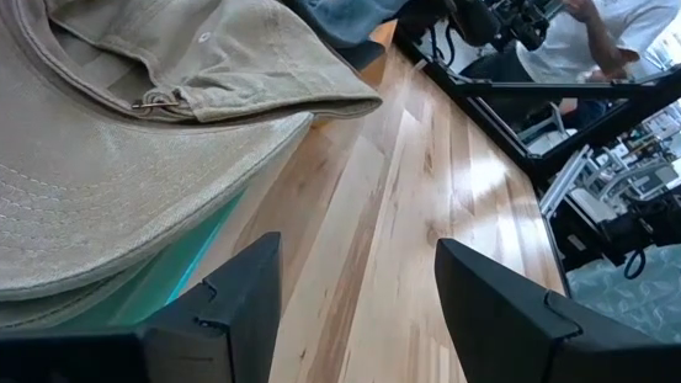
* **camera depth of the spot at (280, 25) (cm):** 23
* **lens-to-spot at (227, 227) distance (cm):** 23
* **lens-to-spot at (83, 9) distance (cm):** 20
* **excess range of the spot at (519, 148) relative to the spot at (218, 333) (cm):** 70
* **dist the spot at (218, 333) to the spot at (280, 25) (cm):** 21
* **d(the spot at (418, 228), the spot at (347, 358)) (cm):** 17
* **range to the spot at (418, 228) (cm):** 37
